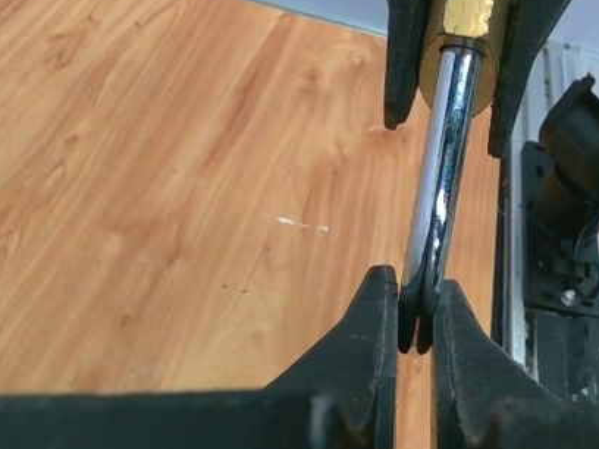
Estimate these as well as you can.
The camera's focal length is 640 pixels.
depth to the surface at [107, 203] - 0.53 meters
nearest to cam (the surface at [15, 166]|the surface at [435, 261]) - The surface at [435, 261]
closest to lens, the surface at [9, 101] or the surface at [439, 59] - The surface at [439, 59]
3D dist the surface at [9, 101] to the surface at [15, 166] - 0.08 meters
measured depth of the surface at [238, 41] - 0.67 meters
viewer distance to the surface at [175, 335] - 0.46 meters
